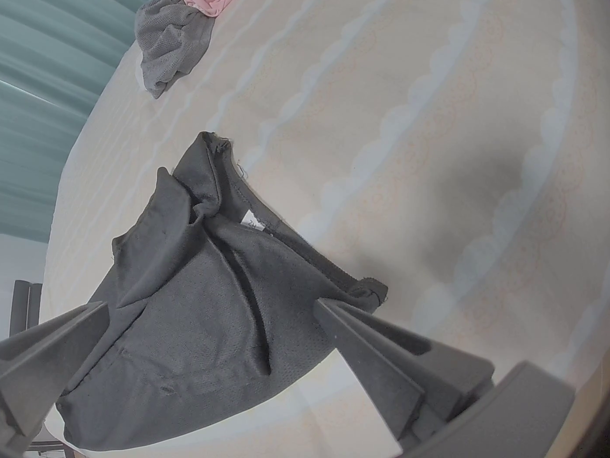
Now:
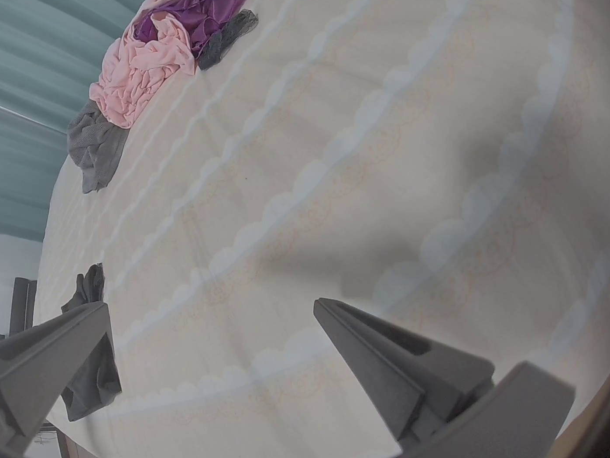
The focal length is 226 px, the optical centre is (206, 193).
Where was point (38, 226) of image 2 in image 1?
[41, 224]
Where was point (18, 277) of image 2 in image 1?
[19, 279]
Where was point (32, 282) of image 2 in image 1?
[35, 284]
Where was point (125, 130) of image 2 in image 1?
[211, 18]
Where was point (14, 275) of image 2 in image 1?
[14, 277]
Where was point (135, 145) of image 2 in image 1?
[242, 11]
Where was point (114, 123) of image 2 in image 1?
[199, 9]
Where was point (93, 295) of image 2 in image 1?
[214, 166]
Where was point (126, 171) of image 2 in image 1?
[238, 30]
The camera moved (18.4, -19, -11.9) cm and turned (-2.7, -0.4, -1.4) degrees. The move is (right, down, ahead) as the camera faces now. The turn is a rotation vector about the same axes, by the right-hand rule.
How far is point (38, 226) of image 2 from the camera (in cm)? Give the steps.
Same point in image 1: (41, 224)
Lens distortion: too large to triangulate
Depth ≈ 219.6 cm
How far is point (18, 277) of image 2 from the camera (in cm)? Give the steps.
Same point in image 1: (19, 279)
Lens distortion: too large to triangulate
Depth ≈ 194.6 cm
